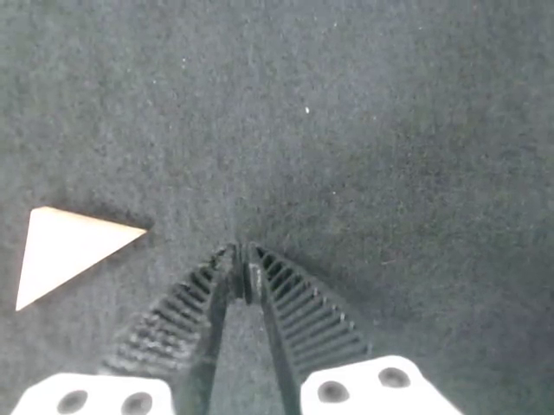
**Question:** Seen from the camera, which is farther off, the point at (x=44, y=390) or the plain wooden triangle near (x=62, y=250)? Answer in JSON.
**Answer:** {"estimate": "plain wooden triangle near (x=62, y=250)"}

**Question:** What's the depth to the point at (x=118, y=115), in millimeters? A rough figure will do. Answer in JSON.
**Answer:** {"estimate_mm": 130}

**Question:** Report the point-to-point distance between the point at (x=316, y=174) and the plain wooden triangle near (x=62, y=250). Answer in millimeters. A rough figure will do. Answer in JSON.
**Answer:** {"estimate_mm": 85}

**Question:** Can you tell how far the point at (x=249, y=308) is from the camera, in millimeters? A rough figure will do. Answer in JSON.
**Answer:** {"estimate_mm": 134}

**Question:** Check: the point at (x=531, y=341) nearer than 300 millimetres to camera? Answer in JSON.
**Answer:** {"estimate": true}

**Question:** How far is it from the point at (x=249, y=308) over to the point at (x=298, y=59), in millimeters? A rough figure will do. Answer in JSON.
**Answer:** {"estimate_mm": 84}

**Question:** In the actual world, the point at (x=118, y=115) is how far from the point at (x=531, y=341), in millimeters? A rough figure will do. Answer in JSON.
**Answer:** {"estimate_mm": 158}

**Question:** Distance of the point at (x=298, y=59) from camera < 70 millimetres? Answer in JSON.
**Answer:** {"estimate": false}

